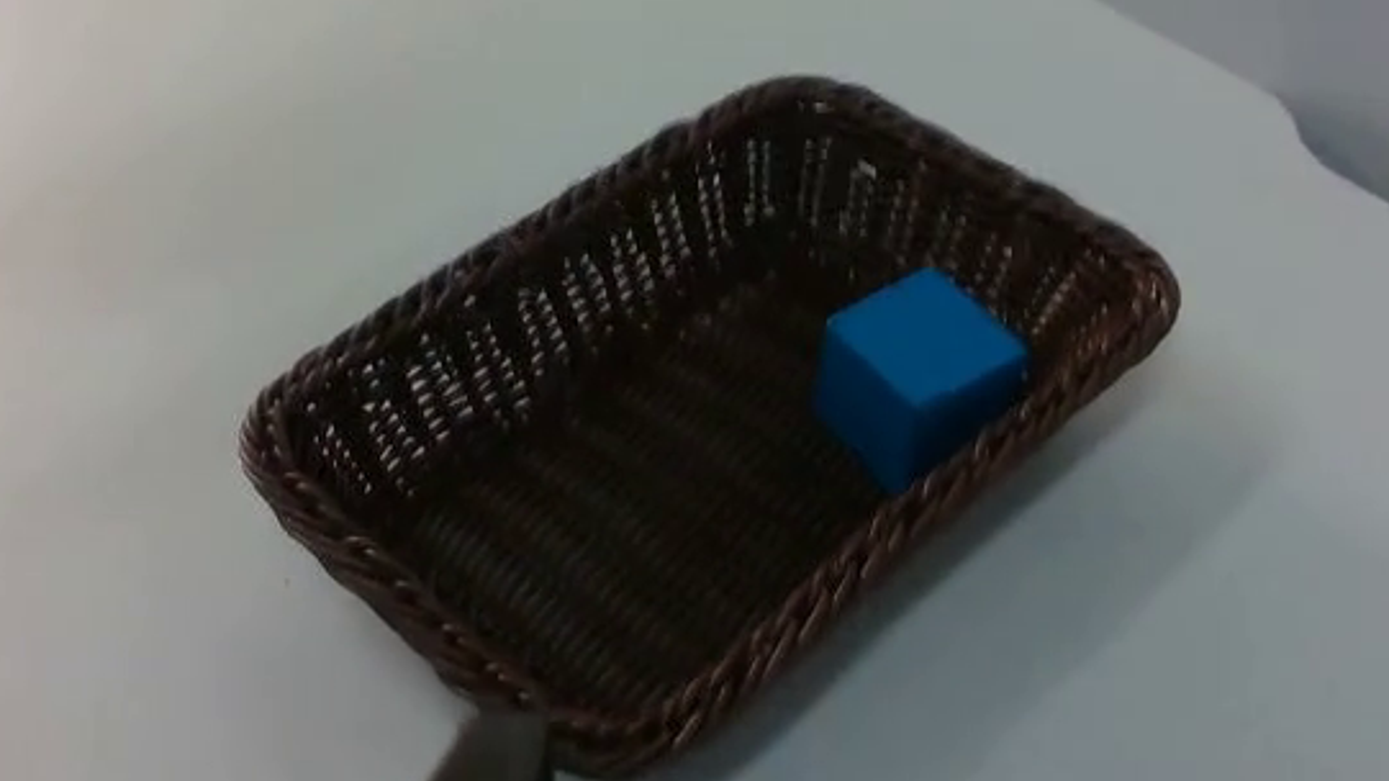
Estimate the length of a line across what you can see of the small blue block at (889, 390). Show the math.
Real span ≈ 6.6 cm
Edge pixels: (840, 435), (980, 307)
Apparent span = √((980 − 840)² + (435 − 307)²) = 190 px
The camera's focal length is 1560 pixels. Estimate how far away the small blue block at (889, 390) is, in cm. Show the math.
Distance from the camera = focal length × real span ÷ apparent span = 1560 × 6.6 ÷ 190 = 54.2 cm
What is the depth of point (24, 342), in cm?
62.5
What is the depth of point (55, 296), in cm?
64.4
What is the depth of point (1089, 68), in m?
0.749
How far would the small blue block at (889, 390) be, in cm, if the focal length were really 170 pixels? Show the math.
Distance from the camera = focal length × real span ÷ apparent span = 170 × 6.6 ÷ 190 = 5.9 cm
